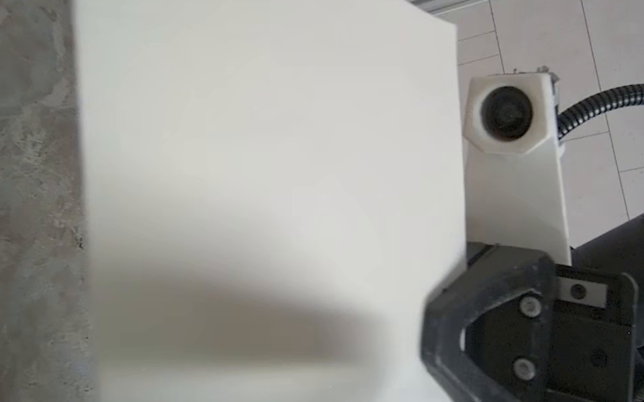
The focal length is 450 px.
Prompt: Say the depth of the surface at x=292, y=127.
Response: 71 mm

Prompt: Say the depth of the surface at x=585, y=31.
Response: 680 mm

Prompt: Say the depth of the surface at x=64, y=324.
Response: 214 mm

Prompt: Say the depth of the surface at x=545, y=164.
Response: 190 mm

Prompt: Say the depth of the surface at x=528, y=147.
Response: 189 mm

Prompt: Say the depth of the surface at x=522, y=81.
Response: 186 mm

